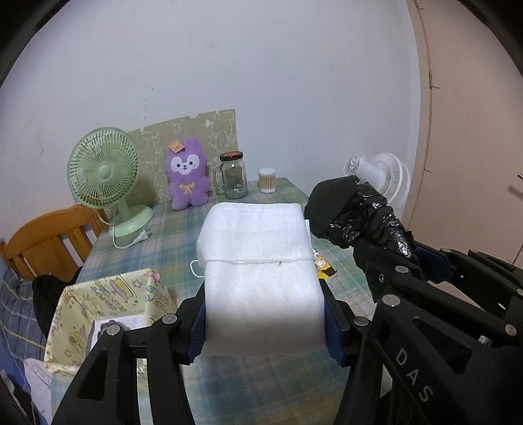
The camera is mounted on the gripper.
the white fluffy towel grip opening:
2.3 inches
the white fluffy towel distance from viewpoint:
3.7 inches
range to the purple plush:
22.3 inches
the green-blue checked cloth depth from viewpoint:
7.6 inches
